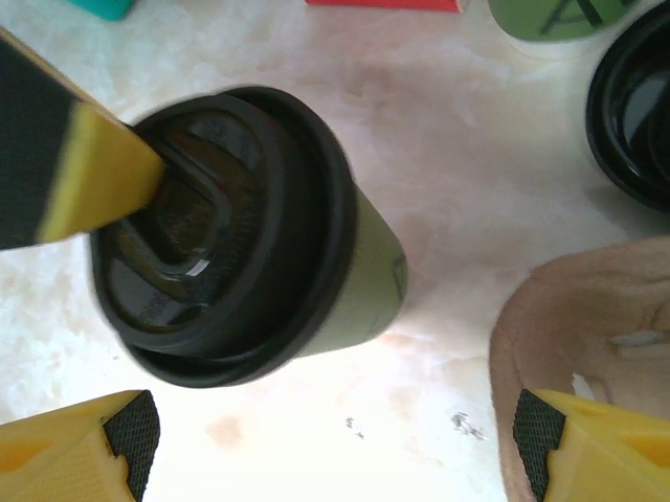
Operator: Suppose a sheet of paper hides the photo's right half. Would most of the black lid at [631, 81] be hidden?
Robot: yes
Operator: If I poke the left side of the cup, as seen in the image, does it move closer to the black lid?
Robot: yes
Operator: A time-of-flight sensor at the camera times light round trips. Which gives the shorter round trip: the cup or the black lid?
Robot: the cup
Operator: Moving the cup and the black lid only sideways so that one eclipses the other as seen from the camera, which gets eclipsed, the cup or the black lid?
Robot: the black lid
